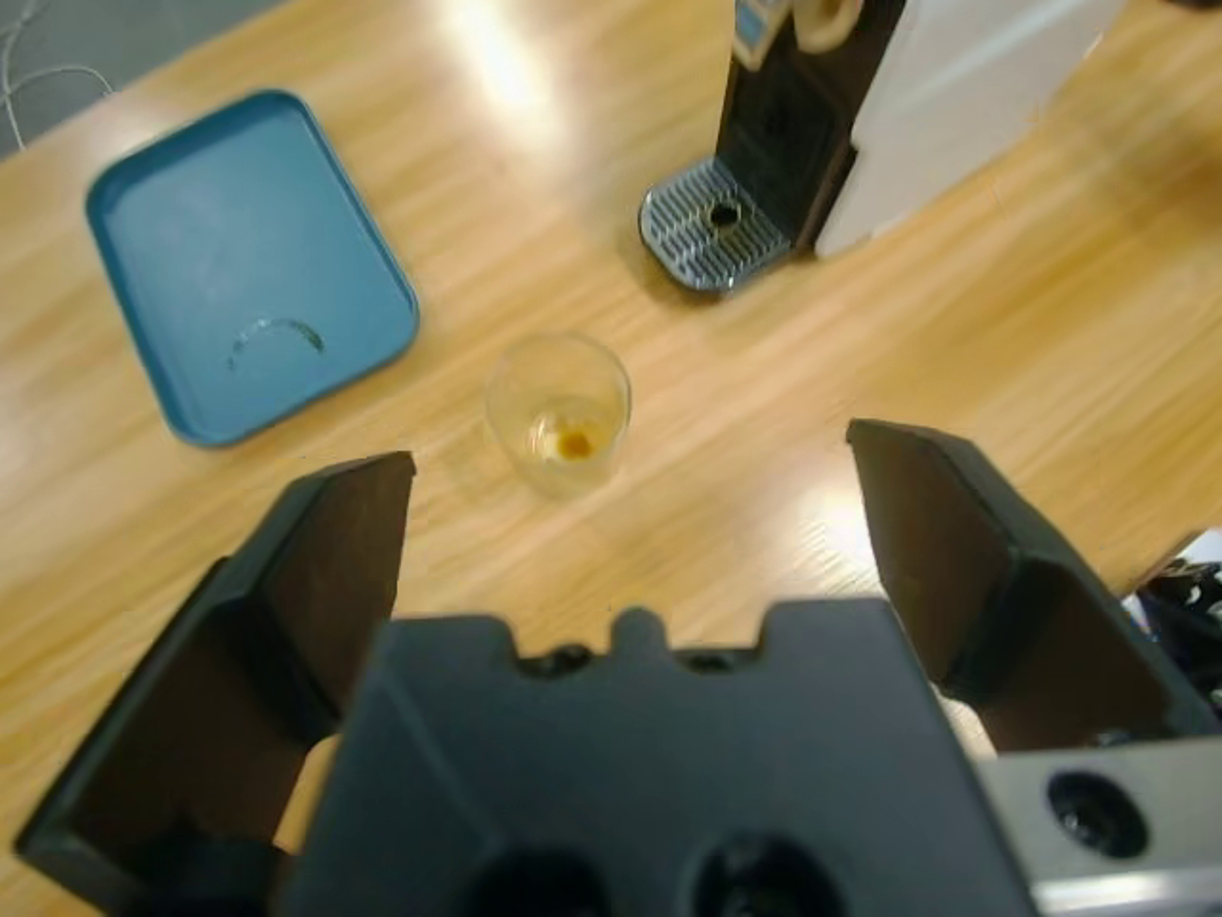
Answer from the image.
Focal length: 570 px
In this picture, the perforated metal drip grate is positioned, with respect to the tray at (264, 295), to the right.
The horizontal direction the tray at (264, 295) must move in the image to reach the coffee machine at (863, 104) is right.
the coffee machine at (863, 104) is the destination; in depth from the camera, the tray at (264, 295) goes closer
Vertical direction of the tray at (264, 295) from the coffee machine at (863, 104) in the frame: down
